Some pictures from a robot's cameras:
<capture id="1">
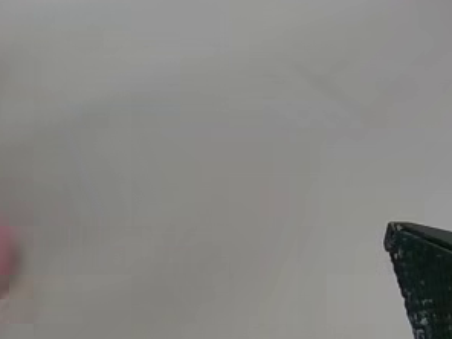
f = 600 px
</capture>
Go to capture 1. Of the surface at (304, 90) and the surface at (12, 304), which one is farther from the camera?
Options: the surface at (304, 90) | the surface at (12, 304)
the surface at (304, 90)
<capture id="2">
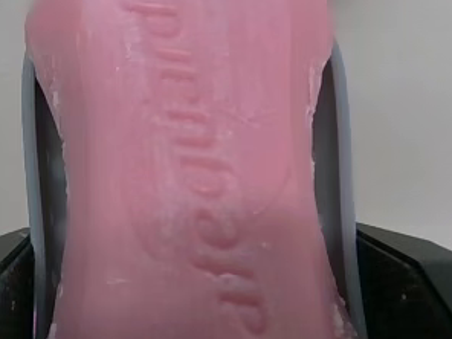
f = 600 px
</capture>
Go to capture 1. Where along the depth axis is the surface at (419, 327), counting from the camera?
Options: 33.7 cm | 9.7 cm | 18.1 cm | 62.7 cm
9.7 cm
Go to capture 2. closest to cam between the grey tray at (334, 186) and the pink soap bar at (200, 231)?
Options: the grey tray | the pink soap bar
the pink soap bar
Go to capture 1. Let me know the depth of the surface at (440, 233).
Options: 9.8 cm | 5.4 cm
9.8 cm
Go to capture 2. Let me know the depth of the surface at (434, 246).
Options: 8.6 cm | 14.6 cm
8.6 cm
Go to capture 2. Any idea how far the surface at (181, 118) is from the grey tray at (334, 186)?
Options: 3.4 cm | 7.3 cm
3.4 cm
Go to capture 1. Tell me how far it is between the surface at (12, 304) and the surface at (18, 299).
0.3 cm
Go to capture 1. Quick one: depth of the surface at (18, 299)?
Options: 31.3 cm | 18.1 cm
18.1 cm
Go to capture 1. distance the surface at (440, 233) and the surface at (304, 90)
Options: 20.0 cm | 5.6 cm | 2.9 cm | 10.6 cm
20.0 cm
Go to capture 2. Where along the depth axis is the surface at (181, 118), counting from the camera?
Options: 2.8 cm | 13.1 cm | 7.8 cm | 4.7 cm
7.8 cm
